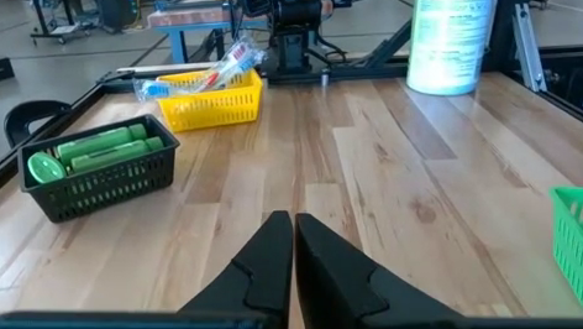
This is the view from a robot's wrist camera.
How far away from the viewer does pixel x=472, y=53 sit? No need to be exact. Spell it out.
Six hundred eighteen millimetres.
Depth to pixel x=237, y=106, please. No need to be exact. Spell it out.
Five hundred sixty-seven millimetres.
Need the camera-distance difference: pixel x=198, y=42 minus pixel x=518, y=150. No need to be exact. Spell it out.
One thousand seven hundred ninety-six millimetres.
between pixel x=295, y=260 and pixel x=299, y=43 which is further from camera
Pixel x=299, y=43.
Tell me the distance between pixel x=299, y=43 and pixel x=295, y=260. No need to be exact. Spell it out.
Six hundred sixty-four millimetres.
